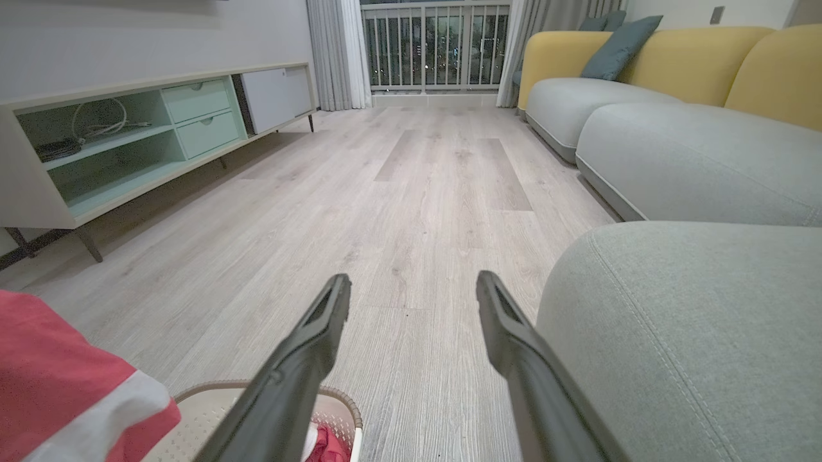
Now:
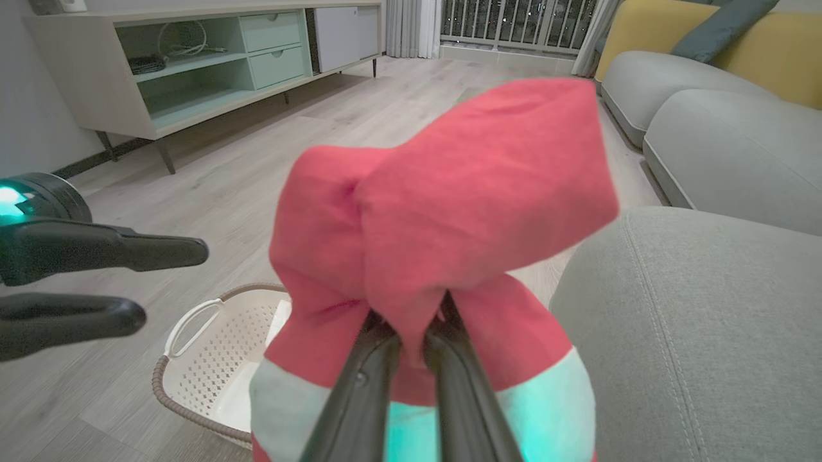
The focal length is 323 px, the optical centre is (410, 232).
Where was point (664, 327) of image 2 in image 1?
[675, 361]
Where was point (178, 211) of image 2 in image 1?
[106, 307]
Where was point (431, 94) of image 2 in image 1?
[372, 140]
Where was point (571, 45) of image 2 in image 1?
[491, 81]
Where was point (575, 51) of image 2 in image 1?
[496, 86]
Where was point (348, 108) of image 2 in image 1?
[290, 164]
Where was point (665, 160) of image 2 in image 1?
[601, 172]
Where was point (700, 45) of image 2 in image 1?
[604, 66]
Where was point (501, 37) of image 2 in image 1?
[427, 82]
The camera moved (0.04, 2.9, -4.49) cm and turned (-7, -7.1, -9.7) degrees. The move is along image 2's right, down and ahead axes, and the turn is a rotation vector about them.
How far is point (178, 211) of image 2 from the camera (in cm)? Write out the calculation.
In image 1: (106, 307)
Lens distortion: too large to triangulate
Depth by eye ≈ 104.3 cm
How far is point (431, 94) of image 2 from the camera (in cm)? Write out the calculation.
In image 1: (372, 140)
Lens distortion: small
Without the rotation = (372, 140) rotated by (7, 7.1, 9.7) degrees = (431, 94)
Parallax in x = 431 - 431 = 0 px, too small to triangulate
Depth by eye ≈ 242.8 cm
